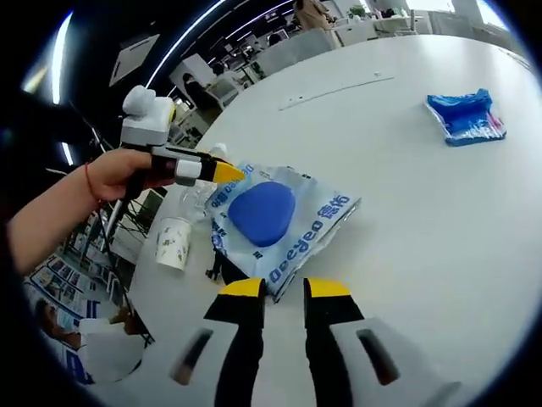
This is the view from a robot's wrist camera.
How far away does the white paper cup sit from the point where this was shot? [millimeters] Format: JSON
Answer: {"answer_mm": 245}
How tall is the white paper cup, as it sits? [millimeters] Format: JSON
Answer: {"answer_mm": 58}
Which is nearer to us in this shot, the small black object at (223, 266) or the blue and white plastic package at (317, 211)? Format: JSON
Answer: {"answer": "blue and white plastic package"}
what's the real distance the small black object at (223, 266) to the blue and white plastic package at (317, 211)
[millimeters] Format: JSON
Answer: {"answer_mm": 130}
